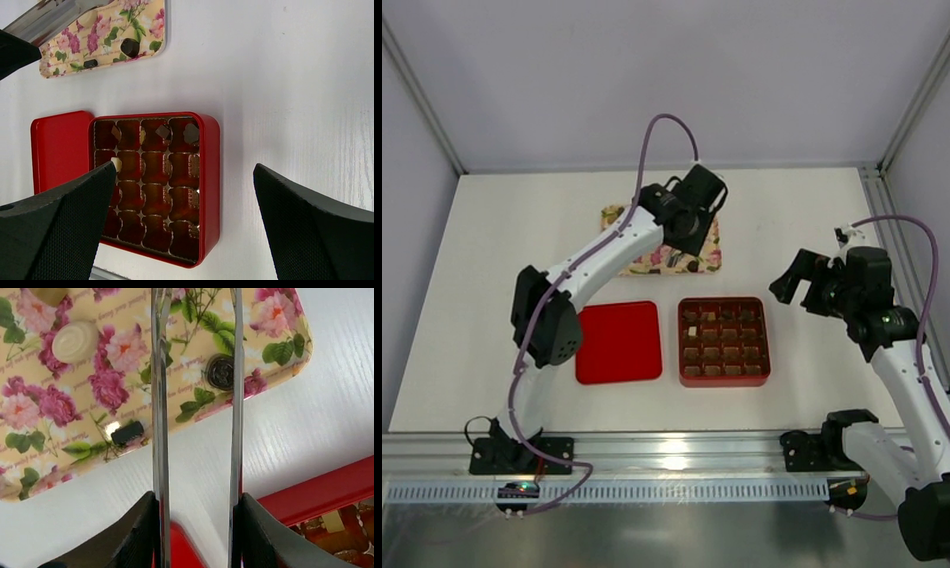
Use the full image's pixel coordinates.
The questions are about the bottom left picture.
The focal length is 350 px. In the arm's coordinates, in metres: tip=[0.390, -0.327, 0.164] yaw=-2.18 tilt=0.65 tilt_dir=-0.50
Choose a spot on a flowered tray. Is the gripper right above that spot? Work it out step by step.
Flowered tray: pixel (27, 467)
Where the gripper would land: (212, 440)
Offset right in the picture ≈ -0.163 m
Offset up in the picture ≈ -0.026 m
Picture right, in the arm's axes = (cos(yaw), sin(yaw)) = (cos(-2.18), sin(-2.18)) = (-0.572, -0.820)
Picture up, in the arm's axes = (-sin(yaw), cos(yaw)) = (0.820, -0.572)
Move = offset right × picture right + offset up × picture up = -0.163 × (-0.572, -0.820) + (-0.026) × (0.820, -0.572) = (0.072, 0.149) m
Goal = tip + move = (0.390, -0.327) + (0.072, 0.149) = (0.462, -0.178) m
Length of the move = √(0.072² + 0.149²) = 0.165 m
Lined up (within 0.02 m)? 0.165 ≥ 0.02, so no
